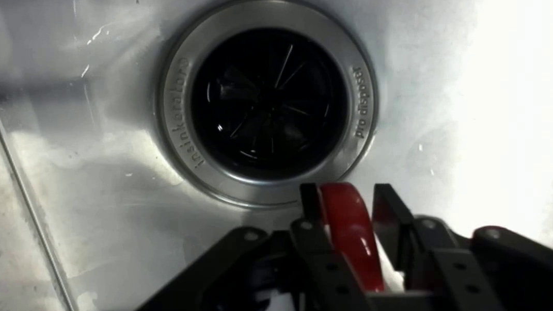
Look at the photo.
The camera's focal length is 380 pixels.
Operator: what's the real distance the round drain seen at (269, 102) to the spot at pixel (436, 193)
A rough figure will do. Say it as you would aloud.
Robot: one hundred fifteen millimetres
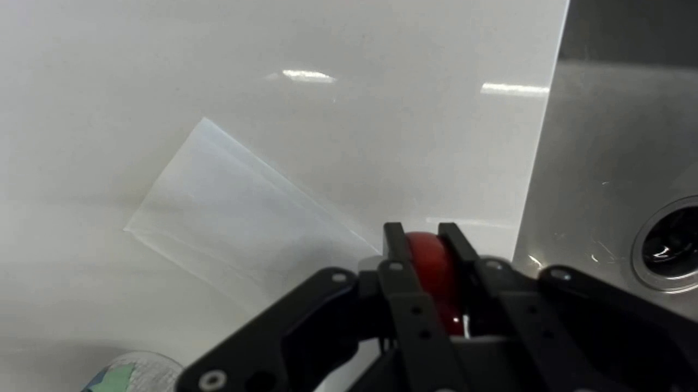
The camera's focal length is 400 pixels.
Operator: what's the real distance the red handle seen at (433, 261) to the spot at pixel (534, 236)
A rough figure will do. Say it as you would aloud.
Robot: three hundred twenty-three millimetres
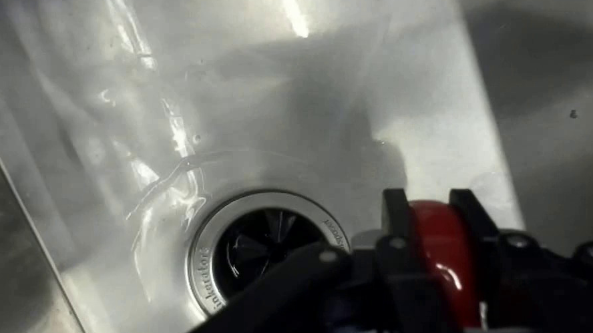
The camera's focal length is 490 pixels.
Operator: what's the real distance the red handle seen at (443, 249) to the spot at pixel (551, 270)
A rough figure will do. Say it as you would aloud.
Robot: thirty millimetres
